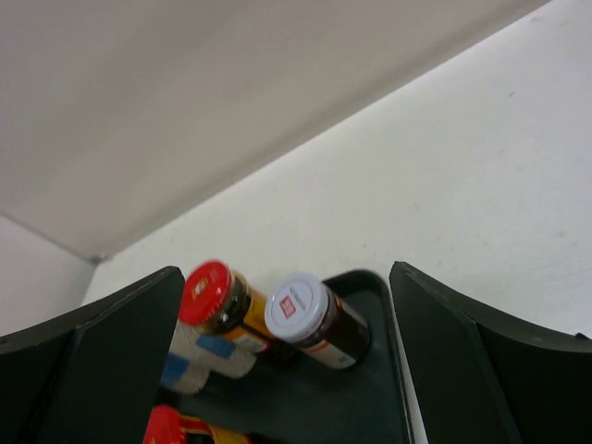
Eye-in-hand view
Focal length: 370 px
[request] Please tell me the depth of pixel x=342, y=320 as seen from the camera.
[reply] Relative to the camera, pixel x=342, y=320 sits at a depth of 32.3 cm.
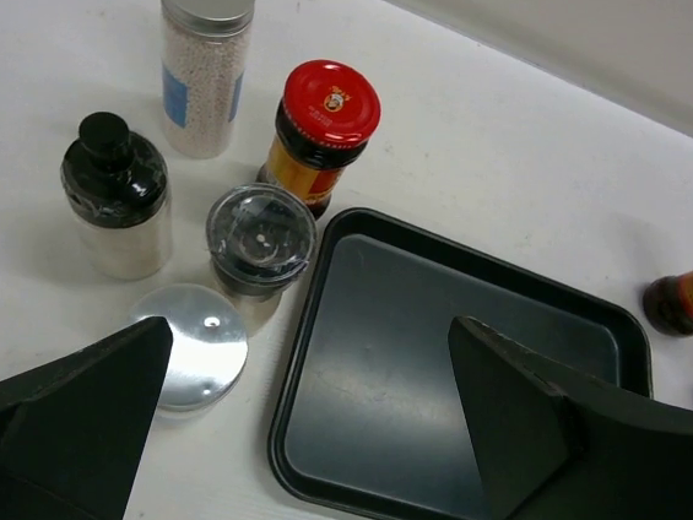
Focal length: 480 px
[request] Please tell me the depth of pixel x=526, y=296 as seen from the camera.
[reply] Relative to the camera, pixel x=526, y=296 sits at a depth of 47.4 cm.
